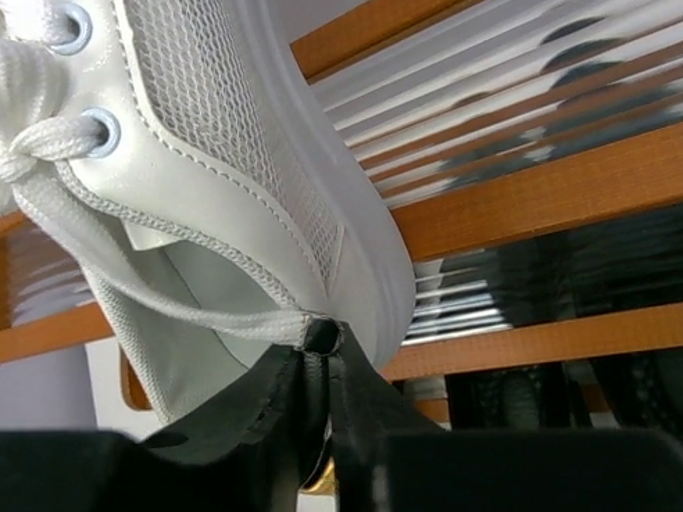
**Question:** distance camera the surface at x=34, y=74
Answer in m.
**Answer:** I'd estimate 0.115 metres.

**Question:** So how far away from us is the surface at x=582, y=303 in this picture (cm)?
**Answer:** About 31.6 centimetres.

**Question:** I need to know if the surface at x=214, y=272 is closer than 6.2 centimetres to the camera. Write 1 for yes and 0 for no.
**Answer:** 0

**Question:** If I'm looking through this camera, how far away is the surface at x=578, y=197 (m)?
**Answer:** It's about 0.156 metres away.

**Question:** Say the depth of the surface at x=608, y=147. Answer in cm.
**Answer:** The surface at x=608, y=147 sits about 15.4 centimetres away.

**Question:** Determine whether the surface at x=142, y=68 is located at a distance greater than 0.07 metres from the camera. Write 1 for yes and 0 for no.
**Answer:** 1

